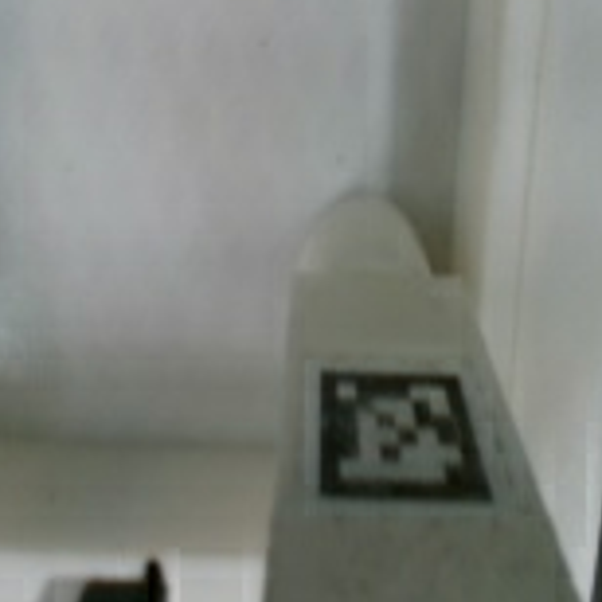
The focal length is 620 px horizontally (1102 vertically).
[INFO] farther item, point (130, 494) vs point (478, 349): Point (130, 494)
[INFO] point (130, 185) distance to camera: 0.133 m
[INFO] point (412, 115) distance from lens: 0.129 m
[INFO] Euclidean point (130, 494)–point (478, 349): 0.074 m
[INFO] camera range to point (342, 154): 0.131 m
